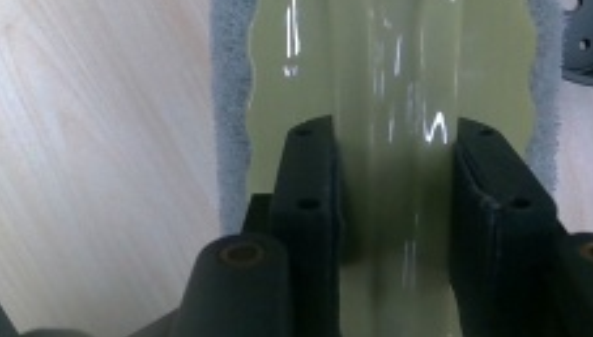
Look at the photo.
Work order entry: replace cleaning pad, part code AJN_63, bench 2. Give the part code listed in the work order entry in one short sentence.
The part code is AJN_63.
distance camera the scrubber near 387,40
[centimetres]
8.9 cm.
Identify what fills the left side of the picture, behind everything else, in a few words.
A light wood-grain surface
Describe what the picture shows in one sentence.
Black gripper jaws are on either side of the glossy yellow-green handle of a grey sponge scrubber, above a light wood-grain surface.
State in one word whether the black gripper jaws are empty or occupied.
Occupied
